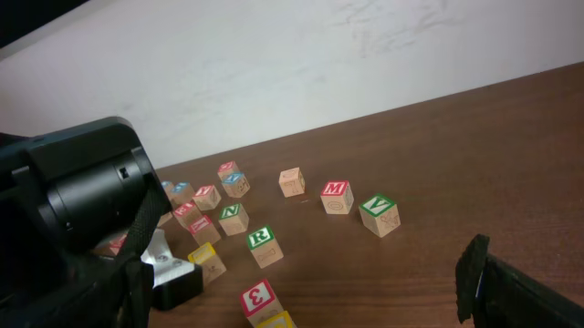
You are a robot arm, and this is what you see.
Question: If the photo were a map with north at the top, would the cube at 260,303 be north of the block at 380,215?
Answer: No

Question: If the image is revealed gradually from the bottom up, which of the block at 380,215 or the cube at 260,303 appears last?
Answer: The block

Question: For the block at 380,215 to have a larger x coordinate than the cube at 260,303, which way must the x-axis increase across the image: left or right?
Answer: Right

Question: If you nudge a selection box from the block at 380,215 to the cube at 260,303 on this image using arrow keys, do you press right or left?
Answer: Left

